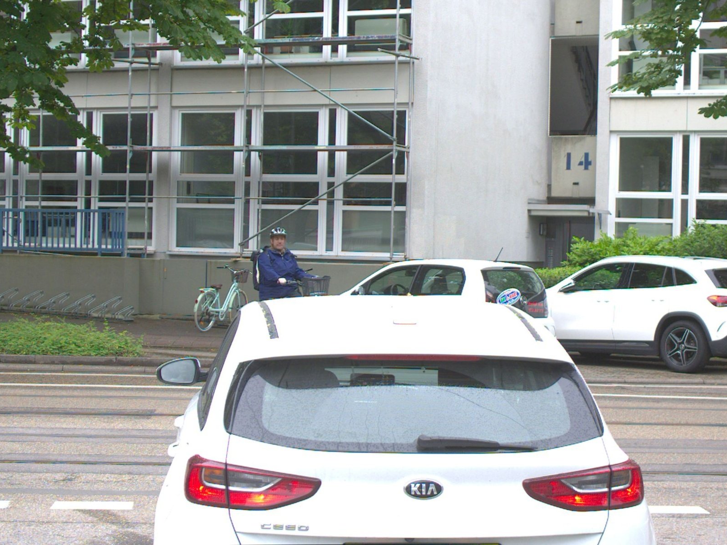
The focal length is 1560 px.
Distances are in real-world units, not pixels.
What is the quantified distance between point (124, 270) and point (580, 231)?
1136 centimetres

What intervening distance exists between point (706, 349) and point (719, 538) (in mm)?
12169

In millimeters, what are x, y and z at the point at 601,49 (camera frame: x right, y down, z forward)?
(6551, -6099, 42833)

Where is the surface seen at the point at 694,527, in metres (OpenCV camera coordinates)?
(1.97, 1.50, 9.28)

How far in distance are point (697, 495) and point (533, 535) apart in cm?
563

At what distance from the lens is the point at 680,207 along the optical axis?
3859cm

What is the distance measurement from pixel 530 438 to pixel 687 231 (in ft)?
98.9

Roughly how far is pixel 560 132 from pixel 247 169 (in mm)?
7496

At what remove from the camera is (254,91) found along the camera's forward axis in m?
30.6

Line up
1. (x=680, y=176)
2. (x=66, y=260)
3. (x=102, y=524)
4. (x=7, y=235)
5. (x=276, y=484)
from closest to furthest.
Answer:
1. (x=276, y=484)
2. (x=102, y=524)
3. (x=66, y=260)
4. (x=7, y=235)
5. (x=680, y=176)

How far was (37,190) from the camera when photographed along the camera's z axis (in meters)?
32.7

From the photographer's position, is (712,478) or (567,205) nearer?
(712,478)

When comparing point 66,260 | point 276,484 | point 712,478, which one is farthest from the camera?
point 66,260

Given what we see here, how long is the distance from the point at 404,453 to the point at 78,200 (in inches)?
1109

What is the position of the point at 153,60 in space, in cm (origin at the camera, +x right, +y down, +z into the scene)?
(-434, -434, 3206)

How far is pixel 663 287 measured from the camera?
2165 centimetres

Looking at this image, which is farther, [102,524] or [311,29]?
[311,29]

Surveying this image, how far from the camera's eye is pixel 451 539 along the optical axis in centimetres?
491

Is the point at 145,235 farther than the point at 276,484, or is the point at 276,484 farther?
the point at 145,235

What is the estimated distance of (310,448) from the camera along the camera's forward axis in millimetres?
5003

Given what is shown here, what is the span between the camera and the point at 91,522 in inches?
357

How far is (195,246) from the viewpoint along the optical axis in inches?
1229

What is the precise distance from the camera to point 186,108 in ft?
103
